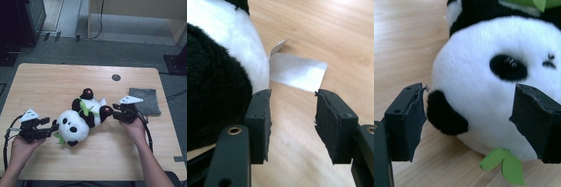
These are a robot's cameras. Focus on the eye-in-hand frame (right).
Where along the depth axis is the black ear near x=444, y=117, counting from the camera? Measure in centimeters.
Close to 14.3 cm.
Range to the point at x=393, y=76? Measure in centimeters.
19.3 cm, roughly.
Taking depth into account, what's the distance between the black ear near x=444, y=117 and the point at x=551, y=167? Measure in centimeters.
It comes to 14.1 cm.
